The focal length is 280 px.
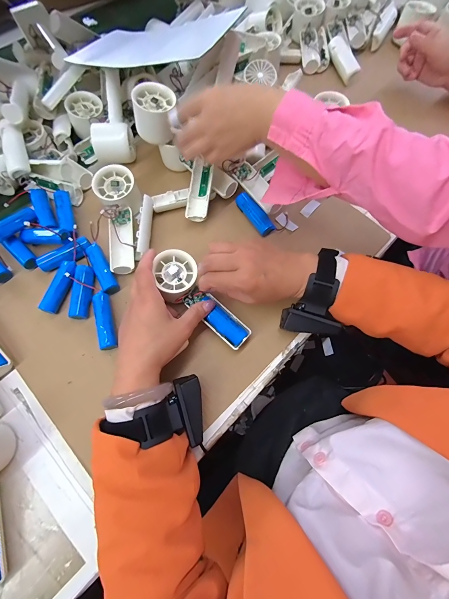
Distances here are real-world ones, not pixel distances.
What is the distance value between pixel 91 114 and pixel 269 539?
61.8cm

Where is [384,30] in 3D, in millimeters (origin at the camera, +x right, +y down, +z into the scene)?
(315, -530, 556)

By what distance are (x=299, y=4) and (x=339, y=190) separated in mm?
513

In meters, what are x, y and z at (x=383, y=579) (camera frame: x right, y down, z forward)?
(0.106, 0.187, 0.189)

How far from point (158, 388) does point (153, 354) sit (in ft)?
0.130

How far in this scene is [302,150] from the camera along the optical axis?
303mm

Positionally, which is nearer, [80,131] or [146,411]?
[146,411]

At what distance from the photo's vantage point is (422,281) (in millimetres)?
318

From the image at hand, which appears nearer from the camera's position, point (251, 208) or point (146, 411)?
point (146, 411)

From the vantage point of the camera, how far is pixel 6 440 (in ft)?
1.054

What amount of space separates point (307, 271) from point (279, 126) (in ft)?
0.526

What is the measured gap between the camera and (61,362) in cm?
35.9

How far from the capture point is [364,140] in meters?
0.268

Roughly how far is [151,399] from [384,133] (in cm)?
33.4

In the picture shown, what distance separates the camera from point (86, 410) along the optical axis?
34.1cm

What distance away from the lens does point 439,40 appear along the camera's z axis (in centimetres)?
45.2

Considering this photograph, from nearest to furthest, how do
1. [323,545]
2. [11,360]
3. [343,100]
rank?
[323,545], [11,360], [343,100]

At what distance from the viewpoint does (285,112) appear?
299mm

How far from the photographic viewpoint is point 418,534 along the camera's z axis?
8.09 inches

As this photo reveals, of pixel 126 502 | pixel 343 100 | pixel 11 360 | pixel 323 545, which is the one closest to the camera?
pixel 323 545

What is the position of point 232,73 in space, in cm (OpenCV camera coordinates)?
(1.2, -33.7, 42.1)

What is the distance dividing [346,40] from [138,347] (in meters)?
0.680
